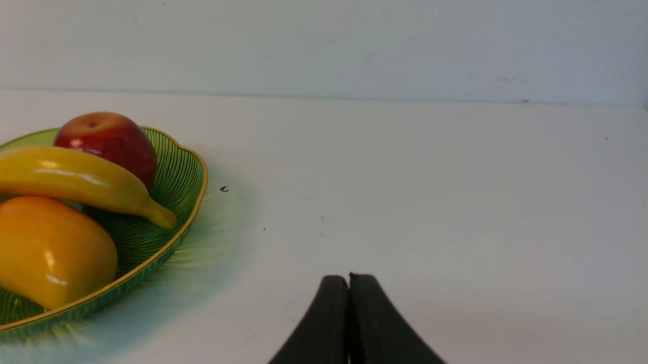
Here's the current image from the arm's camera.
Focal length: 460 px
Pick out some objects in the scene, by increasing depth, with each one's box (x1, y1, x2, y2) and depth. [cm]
- orange mango: [0, 196, 117, 310]; 28.1 cm
- yellow banana: [0, 146, 176, 229]; 31.3 cm
- red apple: [53, 112, 157, 189]; 35.6 cm
- green bowl: [0, 127, 208, 342]; 39.2 cm

